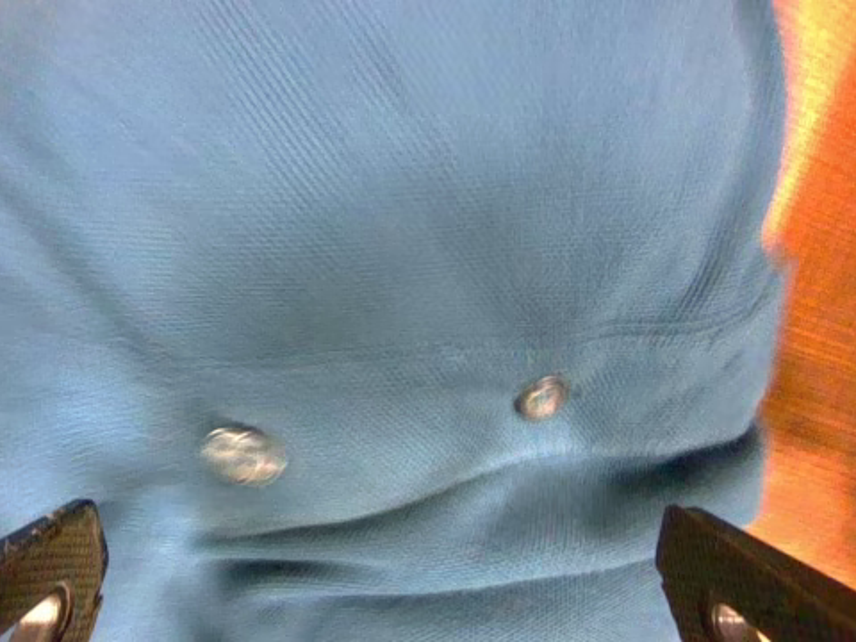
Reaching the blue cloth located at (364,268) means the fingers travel 1 cm left, 2 cm up and 8 cm forward.
